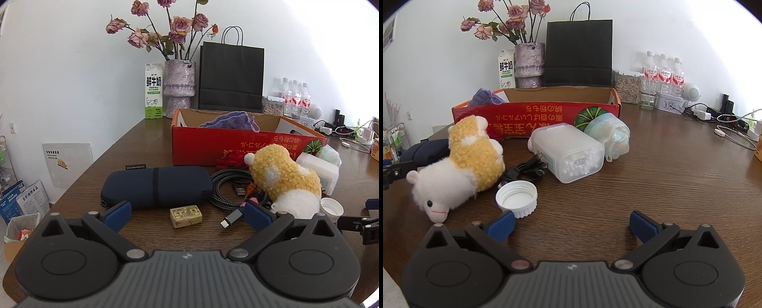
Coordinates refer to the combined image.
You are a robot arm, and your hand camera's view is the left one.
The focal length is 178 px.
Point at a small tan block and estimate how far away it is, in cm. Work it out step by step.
Pixel: (186, 216)
Endpoints: (170, 219), (201, 212)
Span in pixels = sqrt((201 - 170)^2 + (219 - 212)^2) = 32 px
Real span ≈ 3.3 cm
Distance from the camera = focal length * real span / span in pixels = 178 * 3.3 / 32 = 18.4 cm
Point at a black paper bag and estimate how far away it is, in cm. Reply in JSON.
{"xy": [231, 78], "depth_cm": 63.8}
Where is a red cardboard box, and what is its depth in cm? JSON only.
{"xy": [237, 147], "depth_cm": 29.9}
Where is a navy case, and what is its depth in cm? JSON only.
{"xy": [157, 186], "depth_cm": 20.1}
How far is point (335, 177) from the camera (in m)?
0.212
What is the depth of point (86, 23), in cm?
60.8
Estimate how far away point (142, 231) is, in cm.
17.4
